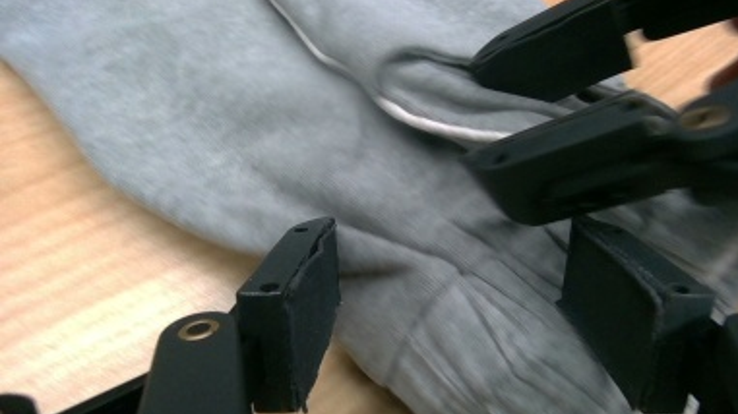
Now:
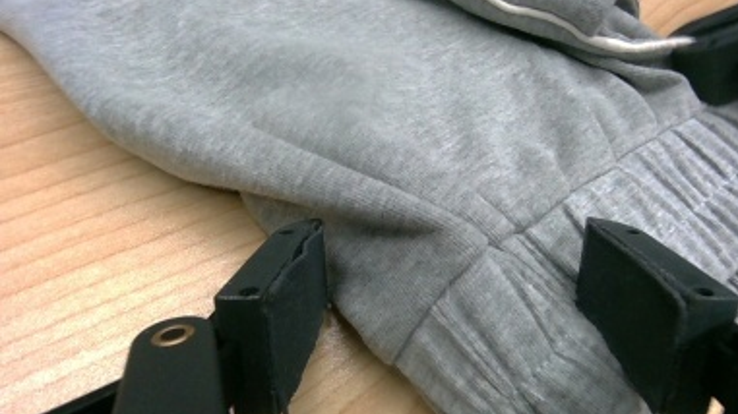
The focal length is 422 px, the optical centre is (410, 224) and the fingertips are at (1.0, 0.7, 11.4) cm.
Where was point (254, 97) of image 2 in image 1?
[252, 141]
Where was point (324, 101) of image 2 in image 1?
[314, 145]
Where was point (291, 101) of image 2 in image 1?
[285, 145]
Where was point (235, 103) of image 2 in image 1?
[235, 147]
